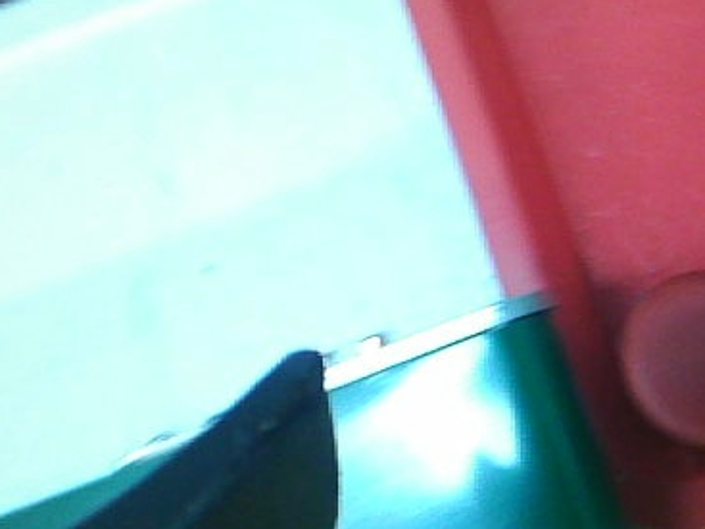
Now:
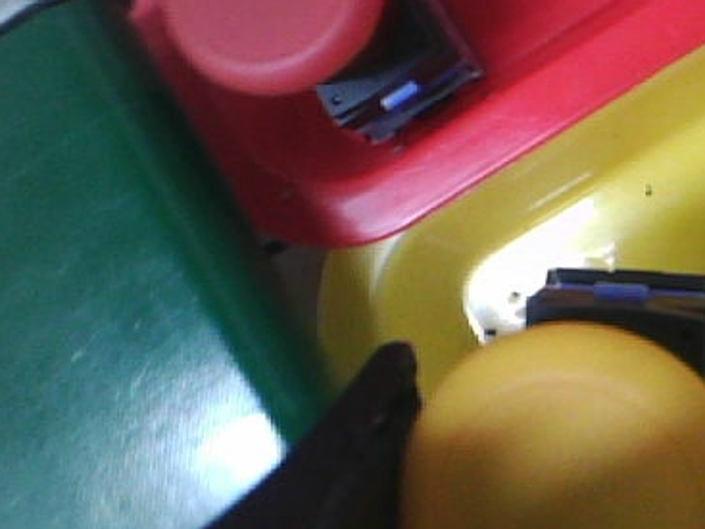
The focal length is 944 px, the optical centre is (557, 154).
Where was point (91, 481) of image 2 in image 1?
out of view
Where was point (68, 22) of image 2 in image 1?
[526, 336]
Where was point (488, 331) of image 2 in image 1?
out of view
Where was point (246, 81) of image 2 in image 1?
[679, 433]
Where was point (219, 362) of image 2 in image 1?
out of view
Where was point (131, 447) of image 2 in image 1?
out of view
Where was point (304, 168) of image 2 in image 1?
[637, 460]
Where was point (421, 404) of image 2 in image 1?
on the gripper
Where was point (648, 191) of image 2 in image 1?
out of view
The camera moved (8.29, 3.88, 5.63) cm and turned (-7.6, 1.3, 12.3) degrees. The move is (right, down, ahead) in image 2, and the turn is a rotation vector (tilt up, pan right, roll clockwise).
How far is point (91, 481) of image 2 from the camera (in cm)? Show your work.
Same point in image 1: out of view, so can't triangulate
Depth by eye ~ 16.6 cm
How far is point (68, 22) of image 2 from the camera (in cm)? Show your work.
Same point in image 1: (526, 336)
Lens distortion: small
Corrected for the turn = (526, 336) rotated by (7.6, -1.3, -12.3) degrees = (531, 214)
Shift in x = 531 - 68 = 463 px
Pixels from centre = 531 - 557 = -26 px
Depth = (focal length * move right - pixels from centre * move ahead) / shift = (944 * 8.29 - (-26) * 5.63) / 463 = (7825.76 - (-146.38)) / 463 = 7972.14 / 463 = 17.2 cm
